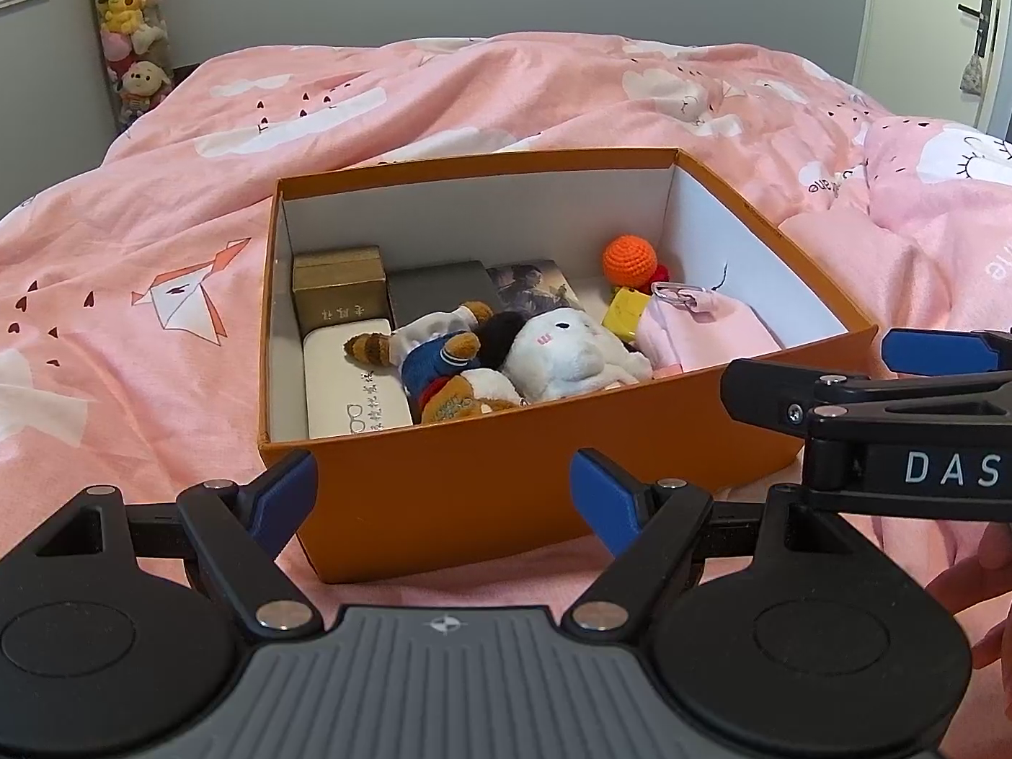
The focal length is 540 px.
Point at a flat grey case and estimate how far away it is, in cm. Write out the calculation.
Position in the image: (442, 289)
Opposite edges: (390, 300), (493, 283)
Apparent span = sqrt((493 - 390)^2 + (300 - 283)^2) = 104 px
Real span ≈ 7.1 cm
Depth = focal length * real span / apparent span = 540 * 7.1 / 104 = 36.9 cm
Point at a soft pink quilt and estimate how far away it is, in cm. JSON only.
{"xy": [102, 253], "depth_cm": 40.7}
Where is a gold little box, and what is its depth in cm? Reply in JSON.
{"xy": [339, 282], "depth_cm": 32.7}
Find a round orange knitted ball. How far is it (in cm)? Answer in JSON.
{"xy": [631, 260], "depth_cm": 37.3}
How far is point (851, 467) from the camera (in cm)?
7.6
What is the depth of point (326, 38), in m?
1.77
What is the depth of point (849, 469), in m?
0.07
